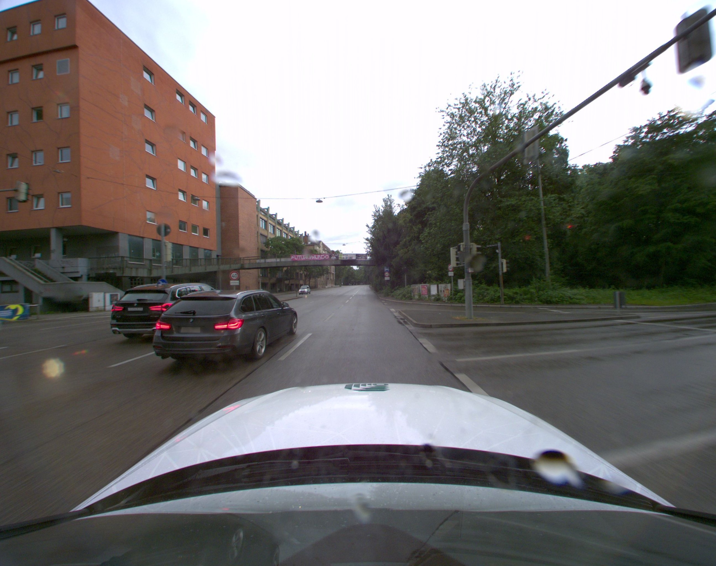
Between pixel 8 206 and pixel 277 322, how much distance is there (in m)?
36.2

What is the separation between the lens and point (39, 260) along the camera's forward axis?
27.7m

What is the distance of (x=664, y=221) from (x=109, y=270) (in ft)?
169

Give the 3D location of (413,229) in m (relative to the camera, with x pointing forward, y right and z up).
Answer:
(41.54, 7.89, 7.97)

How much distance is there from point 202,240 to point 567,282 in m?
45.1

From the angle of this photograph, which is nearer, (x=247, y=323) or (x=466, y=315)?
(x=247, y=323)

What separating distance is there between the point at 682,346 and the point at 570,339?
7.41 feet

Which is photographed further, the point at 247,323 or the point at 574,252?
the point at 574,252

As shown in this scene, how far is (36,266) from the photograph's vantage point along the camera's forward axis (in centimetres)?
2469

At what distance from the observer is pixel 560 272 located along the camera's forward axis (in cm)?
3001

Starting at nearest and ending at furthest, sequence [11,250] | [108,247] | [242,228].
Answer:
[108,247], [11,250], [242,228]

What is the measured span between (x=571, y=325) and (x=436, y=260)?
2015 cm

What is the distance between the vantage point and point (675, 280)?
28.5m

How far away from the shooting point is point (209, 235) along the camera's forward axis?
39.3 metres

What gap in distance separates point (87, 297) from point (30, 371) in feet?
74.1

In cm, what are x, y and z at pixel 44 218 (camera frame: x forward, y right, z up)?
(2400, -2856, 558)

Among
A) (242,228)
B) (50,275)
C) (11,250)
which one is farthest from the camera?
(242,228)

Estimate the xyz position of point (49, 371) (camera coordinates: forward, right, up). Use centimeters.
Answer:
(501, -586, -166)

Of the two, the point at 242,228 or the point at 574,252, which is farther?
the point at 242,228

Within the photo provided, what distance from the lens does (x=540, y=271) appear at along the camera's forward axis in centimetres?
2601

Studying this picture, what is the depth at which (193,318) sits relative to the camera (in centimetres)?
433

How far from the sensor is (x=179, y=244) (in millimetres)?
34022

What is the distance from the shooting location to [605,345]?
684 centimetres
